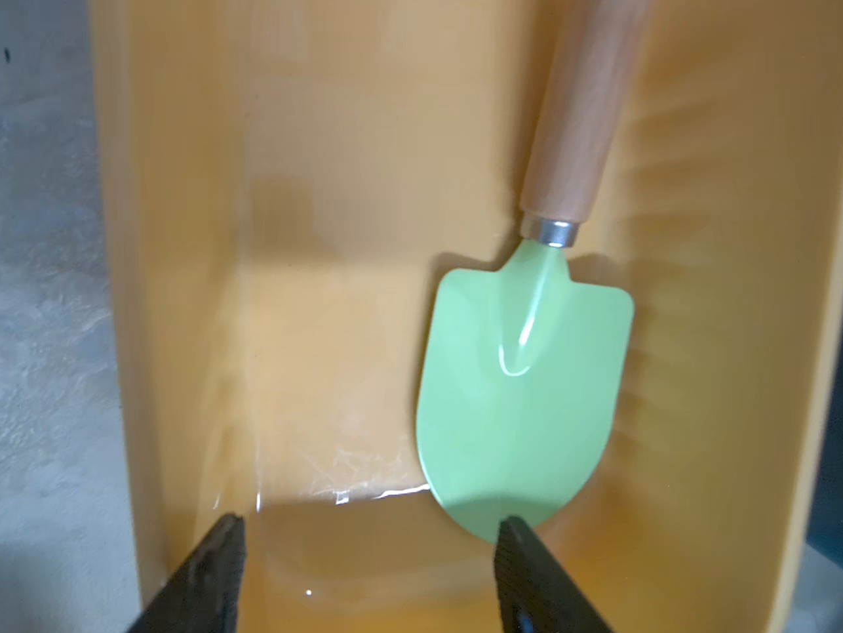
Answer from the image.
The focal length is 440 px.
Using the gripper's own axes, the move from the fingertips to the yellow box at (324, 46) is 1.7 cm left, 8.9 cm up and 8.2 cm forward.
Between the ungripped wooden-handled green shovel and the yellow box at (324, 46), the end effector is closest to the ungripped wooden-handled green shovel.
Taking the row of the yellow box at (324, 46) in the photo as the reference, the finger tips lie below it.
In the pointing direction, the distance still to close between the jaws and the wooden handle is 7.8 cm.
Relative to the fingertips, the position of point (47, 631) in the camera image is lower.
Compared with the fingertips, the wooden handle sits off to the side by 6.1 cm right.
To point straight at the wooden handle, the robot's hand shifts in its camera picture up.
